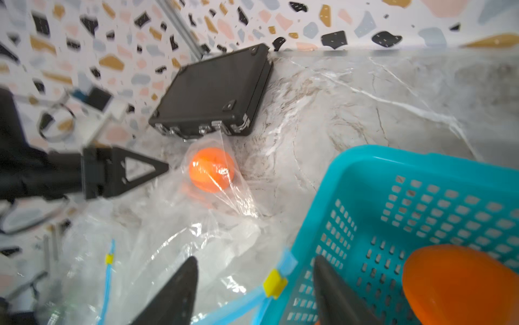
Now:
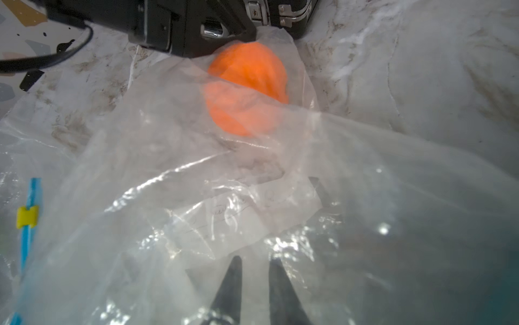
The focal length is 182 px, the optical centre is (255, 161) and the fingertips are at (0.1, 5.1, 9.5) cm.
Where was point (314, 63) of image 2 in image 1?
[256, 148]
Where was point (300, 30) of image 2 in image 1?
[246, 132]
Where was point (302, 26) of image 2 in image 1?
[248, 129]
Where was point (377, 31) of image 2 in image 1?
[287, 124]
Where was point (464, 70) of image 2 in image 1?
[329, 139]
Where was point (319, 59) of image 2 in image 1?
[259, 145]
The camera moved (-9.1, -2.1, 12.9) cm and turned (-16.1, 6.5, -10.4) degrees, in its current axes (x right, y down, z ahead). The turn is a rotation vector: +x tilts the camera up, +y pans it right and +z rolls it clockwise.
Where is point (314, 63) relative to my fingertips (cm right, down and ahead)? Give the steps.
Same point in image 1: (256, 148)
Lens distortion: small
Corrected for the turn = (256, 148) rotated by (16.1, -6.5, 10.4) degrees = (242, 93)
Shift in x = 242 - 314 = -72 px
Pixels from centre = 242 - 255 = -13 px
Depth = (focal length * move right - pixels from centre * move ahead) / shift = (182 * (-9.1) - (-13) * 12.9) / (-72) = (-1656.2 - (-167.7)) / (-72) = -1488.5 / (-72) = 20.7 cm
Right of the camera ≈ 6.7 cm
Down from the camera ≈ -10.4 cm
Offset = (right, down, depth) - fingertips = (6.7, -10.4, 20.7) - (0.1, 5.1, 9.5) = (6.6, -15.5, 11.2) cm
If I closed now, would that point be between the fingertips? no
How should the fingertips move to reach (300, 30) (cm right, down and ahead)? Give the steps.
Same point in image 1: (246, 132)
Lens distortion: small
Corrected for the turn = (246, 132) rotated by (16.1, -6.5, 10.4) degrees = (234, 72)
Shift in x = 234 - 300 = -66 px
Pixels from centre = 234 - 255 = -21 px
Depth = (focal length * move right - pixels from centre * move ahead) / shift = (182 * (-9.1) - (-21) * 12.9) / (-66) = (-1656.2 - (-270.9)) / (-66) = -1385.3 / (-66) = 21.0 cm
Right of the camera ≈ 5.2 cm
Down from the camera ≈ -14.0 cm
Offset = (right, down, depth) - fingertips = (5.2, -14.0, 21.0) - (0.1, 5.1, 9.5) = (5.1, -19.1, 11.5) cm
If I closed now, would that point be between the fingertips? no
